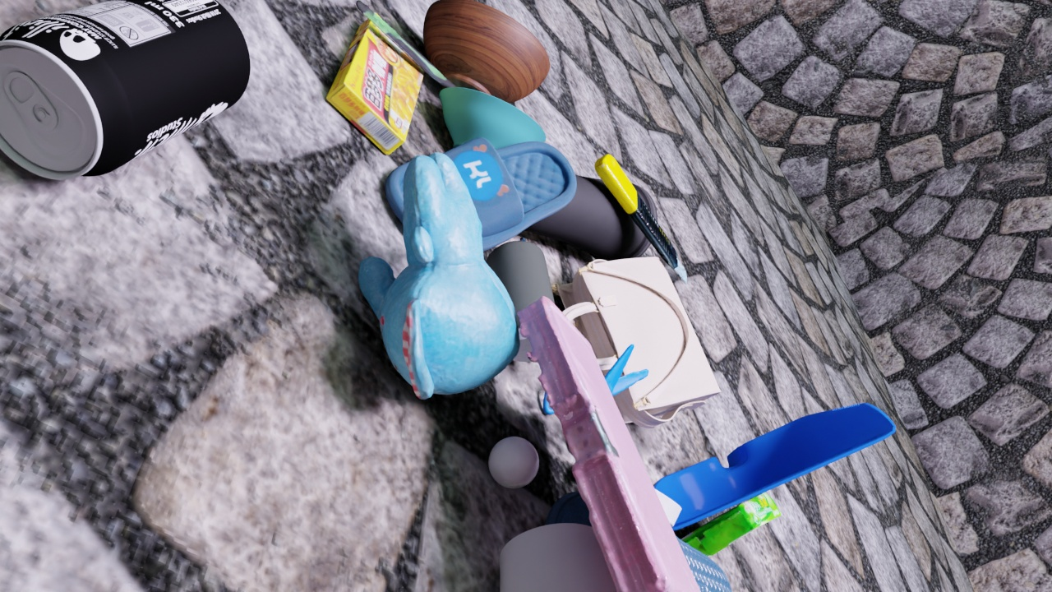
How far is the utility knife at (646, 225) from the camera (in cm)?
87.6
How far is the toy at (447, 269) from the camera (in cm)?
56.1
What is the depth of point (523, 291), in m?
0.678
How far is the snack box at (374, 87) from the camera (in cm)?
72.0
